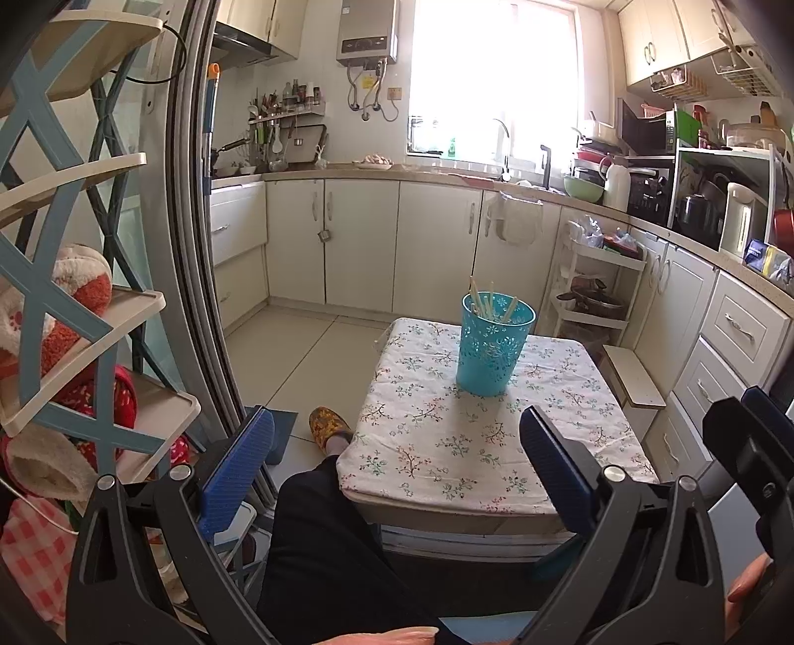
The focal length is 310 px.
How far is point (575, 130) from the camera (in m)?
1.324
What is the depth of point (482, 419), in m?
0.495
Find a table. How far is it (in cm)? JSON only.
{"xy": [586, 377], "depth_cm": 59.2}
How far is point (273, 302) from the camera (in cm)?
172.0
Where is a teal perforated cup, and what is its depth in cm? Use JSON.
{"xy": [496, 348], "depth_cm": 49.3}
